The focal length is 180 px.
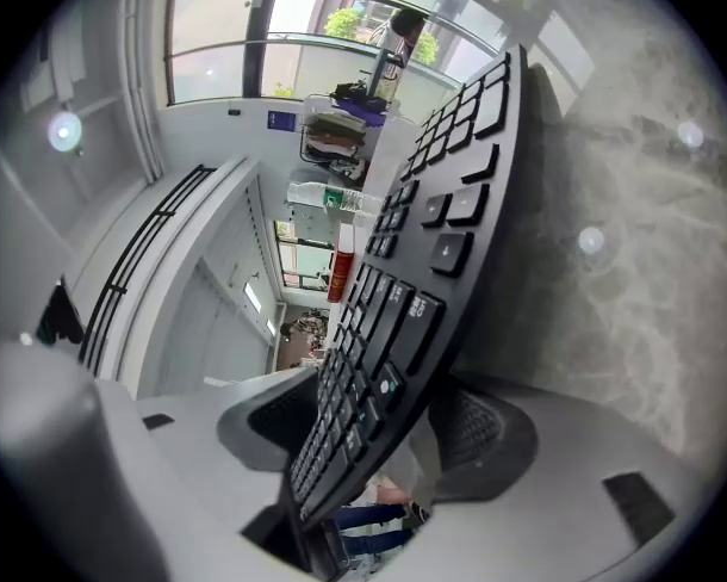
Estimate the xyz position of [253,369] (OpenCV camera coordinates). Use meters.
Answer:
(-2.960, 2.115, 4.269)

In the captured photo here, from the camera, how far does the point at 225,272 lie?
2.885 meters

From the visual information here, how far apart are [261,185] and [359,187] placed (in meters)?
1.962

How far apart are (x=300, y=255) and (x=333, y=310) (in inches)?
172.58

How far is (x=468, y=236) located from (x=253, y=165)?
3710 mm

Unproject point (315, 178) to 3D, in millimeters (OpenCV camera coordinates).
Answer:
(-825, -1887, 2683)

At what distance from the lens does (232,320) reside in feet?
10.775

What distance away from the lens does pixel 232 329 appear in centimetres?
329.2

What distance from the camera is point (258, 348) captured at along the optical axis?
462.1 cm

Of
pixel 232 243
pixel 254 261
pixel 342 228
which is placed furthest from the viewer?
pixel 254 261

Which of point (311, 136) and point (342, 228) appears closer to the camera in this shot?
point (342, 228)

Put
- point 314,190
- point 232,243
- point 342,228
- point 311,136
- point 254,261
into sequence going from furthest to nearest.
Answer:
point 254,261 → point 232,243 → point 311,136 → point 342,228 → point 314,190

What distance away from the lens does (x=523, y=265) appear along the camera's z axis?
0.056 metres

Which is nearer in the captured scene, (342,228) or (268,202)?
(342,228)

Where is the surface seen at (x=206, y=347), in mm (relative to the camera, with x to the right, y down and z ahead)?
(-2595, 960, 2414)

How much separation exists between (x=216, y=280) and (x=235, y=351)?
74.59 inches

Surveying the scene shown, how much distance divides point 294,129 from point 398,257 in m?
3.302

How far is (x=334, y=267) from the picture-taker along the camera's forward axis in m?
0.583

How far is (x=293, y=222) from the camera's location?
3320 mm

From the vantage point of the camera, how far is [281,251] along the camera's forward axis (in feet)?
15.465

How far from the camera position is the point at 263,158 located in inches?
96.67

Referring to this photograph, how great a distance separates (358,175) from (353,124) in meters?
0.729
